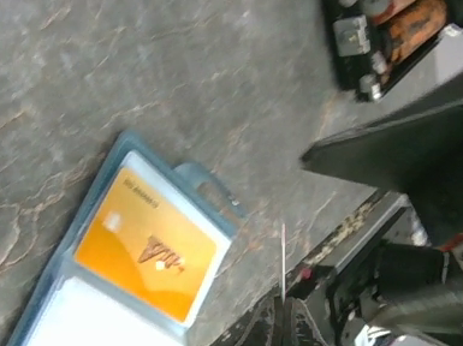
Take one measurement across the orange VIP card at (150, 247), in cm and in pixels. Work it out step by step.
Actual size ≈ 5.3 cm
Opposite edges: (126, 290), (174, 207)
Apparent size = sqrt((174 - 126)^2 + (290 - 207)^2) = 96 px
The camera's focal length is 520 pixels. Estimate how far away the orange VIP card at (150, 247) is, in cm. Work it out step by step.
Distance = focal length * actual size / apparent size = 520 * 5.3 / 96 = 28.7 cm
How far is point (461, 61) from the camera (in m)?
0.684
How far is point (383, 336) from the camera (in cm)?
58.6
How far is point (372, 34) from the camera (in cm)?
42.3
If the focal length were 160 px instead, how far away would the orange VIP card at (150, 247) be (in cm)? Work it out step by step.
Distance = focal length * actual size / apparent size = 160 * 5.3 / 96 = 8.8 cm
